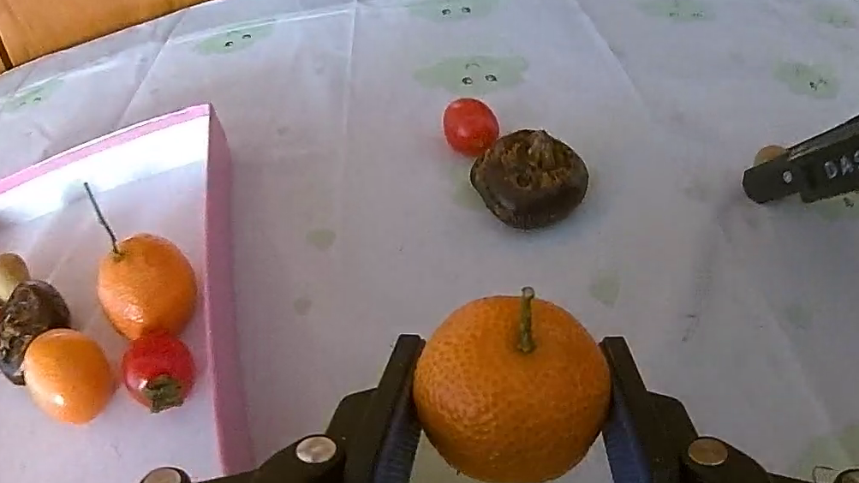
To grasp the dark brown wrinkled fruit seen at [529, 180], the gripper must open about 1.7 inches.
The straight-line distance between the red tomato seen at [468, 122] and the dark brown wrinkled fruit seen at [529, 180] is 2.0 inches.
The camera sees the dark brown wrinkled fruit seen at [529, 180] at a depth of 8.5 inches.
